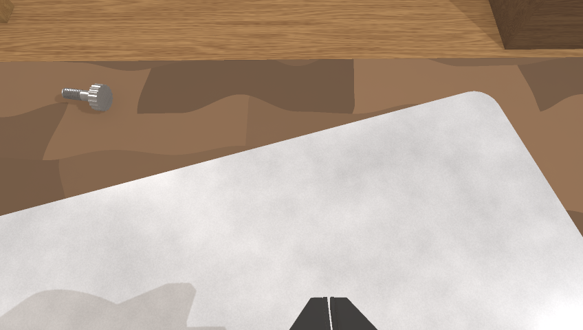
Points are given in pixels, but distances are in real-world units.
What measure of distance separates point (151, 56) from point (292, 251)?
1.136 m

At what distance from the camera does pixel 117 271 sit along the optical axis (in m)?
0.201

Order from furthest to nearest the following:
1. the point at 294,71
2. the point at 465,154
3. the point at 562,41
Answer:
the point at 562,41, the point at 294,71, the point at 465,154

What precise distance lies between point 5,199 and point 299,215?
19.5cm

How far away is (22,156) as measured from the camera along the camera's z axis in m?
0.231

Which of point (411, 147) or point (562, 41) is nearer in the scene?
point (411, 147)

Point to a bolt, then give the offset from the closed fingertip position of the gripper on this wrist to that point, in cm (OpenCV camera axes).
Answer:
(94, 96), offset (-15.0, -9.9, 10.5)

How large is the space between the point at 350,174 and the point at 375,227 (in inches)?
1.51

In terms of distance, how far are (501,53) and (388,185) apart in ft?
3.955

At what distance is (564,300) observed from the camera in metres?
0.195

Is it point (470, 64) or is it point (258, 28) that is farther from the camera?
point (258, 28)

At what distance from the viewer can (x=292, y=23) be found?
3.925 feet

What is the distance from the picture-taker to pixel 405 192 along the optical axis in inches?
8.68

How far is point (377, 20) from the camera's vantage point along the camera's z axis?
47.37 inches

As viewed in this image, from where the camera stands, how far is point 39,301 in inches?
7.65

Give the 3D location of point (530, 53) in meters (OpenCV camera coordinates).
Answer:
(0.829, -0.388, 1.146)

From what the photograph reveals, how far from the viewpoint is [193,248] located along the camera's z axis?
0.206 metres

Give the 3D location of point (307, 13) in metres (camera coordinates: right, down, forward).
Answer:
(0.060, -0.558, 1.216)
